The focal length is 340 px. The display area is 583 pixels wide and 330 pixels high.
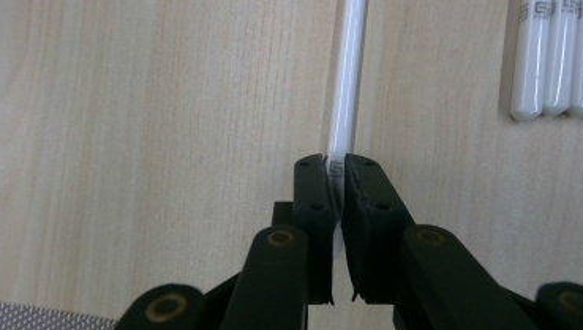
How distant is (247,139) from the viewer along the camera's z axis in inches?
4.86

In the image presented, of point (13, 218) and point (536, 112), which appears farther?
point (13, 218)

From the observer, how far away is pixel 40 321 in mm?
136

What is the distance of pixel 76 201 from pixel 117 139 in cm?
2.9

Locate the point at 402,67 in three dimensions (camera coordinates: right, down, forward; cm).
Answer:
(3.8, -3.4, 11.5)

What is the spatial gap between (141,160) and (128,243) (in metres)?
0.032

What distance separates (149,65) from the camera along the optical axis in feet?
0.419

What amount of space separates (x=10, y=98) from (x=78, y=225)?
0.055m

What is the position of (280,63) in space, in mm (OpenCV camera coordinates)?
(-4, -36, 121)

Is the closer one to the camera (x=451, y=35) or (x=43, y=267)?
(x=451, y=35)

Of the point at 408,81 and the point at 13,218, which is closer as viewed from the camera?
the point at 408,81

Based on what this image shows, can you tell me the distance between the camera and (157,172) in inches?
5.06

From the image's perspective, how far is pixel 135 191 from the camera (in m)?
0.130

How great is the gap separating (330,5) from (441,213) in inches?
3.21

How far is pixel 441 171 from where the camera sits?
0.115 meters

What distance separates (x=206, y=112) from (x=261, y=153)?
25 millimetres

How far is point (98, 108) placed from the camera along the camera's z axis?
0.131 meters

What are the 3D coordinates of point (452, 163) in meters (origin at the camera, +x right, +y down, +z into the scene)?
(0.055, -0.001, 0.114)

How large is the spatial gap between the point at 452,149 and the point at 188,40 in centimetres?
10.1

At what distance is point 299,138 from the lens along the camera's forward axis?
0.397 feet

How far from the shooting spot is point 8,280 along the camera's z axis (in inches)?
5.44
